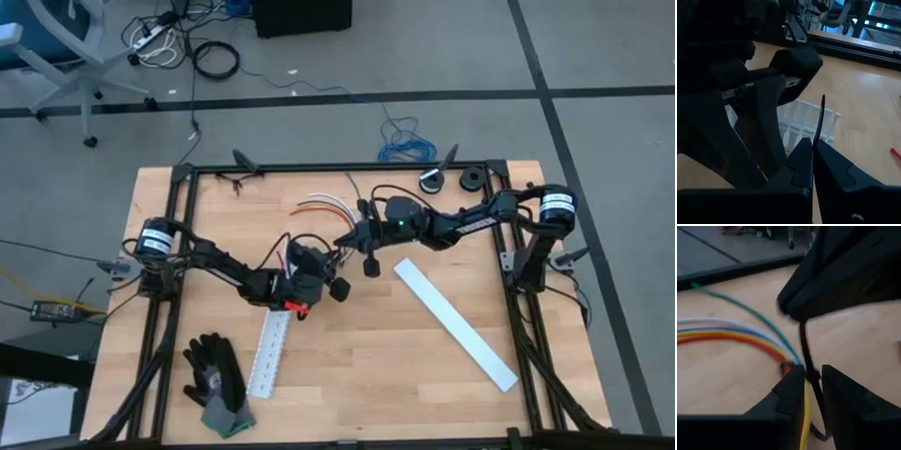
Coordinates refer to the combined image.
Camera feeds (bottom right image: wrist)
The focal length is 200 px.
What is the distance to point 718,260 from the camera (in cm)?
245.5

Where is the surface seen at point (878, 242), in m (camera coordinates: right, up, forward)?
(0.036, 0.039, 0.080)

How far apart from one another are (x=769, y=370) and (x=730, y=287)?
0.651 ft

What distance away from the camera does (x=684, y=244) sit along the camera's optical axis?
2838mm

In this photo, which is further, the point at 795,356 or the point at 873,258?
the point at 795,356

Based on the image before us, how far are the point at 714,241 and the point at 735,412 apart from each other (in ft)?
11.059

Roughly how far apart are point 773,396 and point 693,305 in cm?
26.7

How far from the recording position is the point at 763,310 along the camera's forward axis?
293 mm

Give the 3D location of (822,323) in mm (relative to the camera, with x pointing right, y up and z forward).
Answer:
(47, 20, 276)

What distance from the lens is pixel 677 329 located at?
0.249 metres

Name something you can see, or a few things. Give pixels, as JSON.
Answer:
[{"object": "ziptie", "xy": [805, 353]}, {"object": "cables", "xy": [702, 338]}]

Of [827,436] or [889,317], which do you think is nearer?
[827,436]

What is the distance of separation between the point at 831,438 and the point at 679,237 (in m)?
3.722

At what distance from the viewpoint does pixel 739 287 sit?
346mm

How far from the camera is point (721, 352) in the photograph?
0.725ft

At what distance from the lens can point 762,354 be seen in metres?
0.223

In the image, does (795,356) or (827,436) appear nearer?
(827,436)

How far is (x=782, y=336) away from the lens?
24.7 cm
